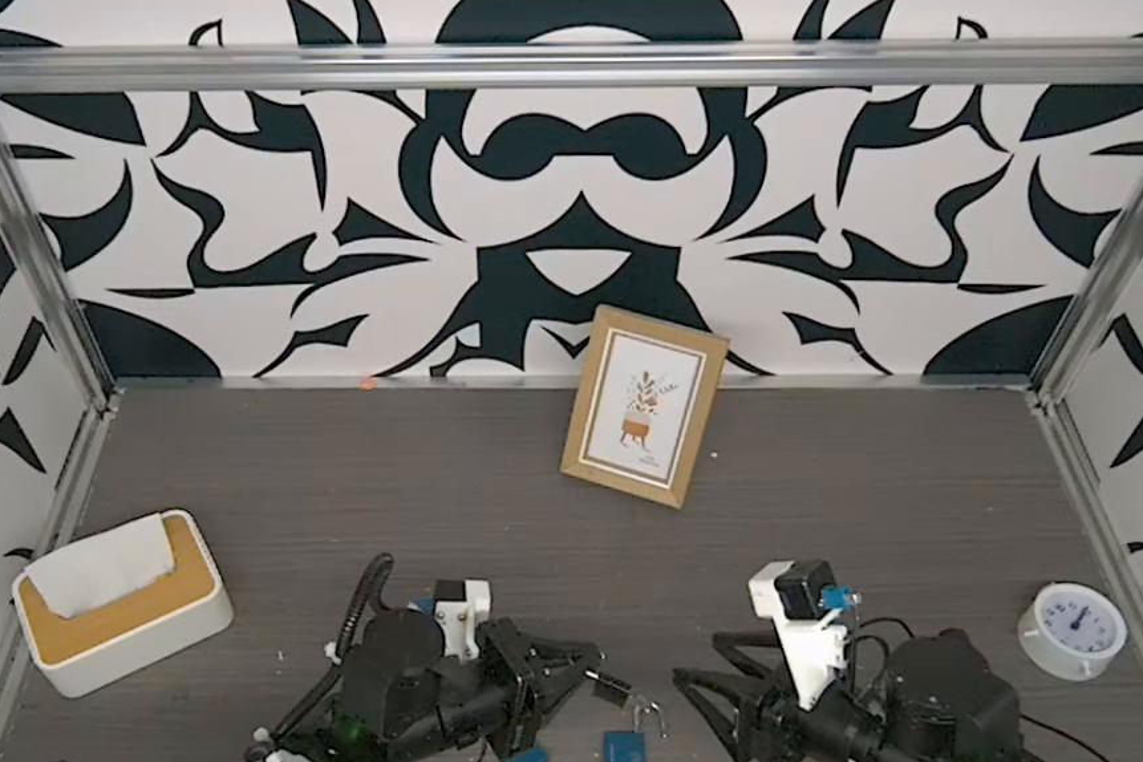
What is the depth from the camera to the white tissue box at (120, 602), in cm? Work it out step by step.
Opposite edges: (90, 539), (150, 666)
Physical span ≈ 14.0 cm
Span in the image = √((150 − 90)² + (666 − 539)²) = 140 px
Focal length ≈ 1010 px
Distance = focal length × physical span / span in the image = 1010 × 14.0 / 140 = 101.0 cm
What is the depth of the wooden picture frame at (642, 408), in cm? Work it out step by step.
Opposite edges: (620, 496), (664, 319)
Physical span ≈ 19.8 cm
Span in the image = √((664 − 620)² + (496 − 319)²) = 182 px
Distance = focal length × physical span / span in the image = 1010 × 19.8 / 182 = 109.9 cm
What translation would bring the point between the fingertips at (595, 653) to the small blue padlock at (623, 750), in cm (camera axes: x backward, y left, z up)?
-10.1, -3.2, -10.6
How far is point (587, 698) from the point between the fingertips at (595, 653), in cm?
15.2
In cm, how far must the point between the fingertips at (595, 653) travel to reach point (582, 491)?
33.1
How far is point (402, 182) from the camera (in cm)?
108.2
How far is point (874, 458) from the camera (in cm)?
121.7
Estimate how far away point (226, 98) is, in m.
0.998
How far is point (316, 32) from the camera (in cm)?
94.1
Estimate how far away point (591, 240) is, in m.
1.135
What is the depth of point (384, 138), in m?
1.029
